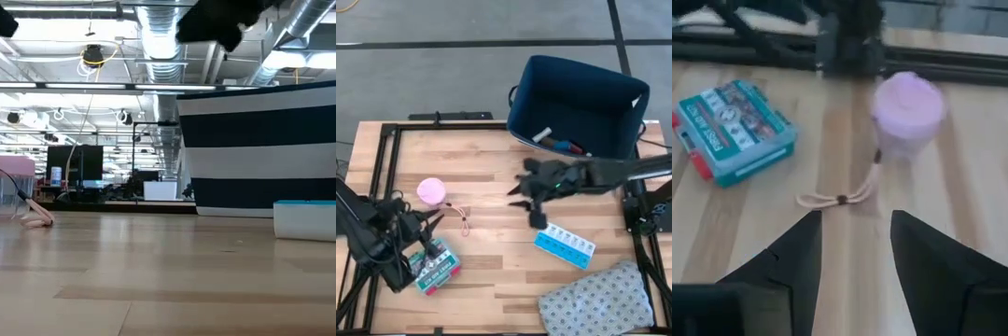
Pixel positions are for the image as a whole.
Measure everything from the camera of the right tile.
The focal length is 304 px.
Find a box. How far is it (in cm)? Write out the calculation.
Position in the image: (730, 130)
Edges: (688, 152), (774, 108)
Size in pixels = sqrt((774 - 688)**2 + (152 - 108)**2) = 97 px
Real size ~ 12.6 cm
Depth = focal length * real size / size in pixels = 304 * 12.6 / 97 = 39.5 cm
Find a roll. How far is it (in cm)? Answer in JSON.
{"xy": [907, 110], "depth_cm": 37.8}
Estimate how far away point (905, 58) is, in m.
0.580
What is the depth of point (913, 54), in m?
0.586
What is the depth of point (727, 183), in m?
0.385
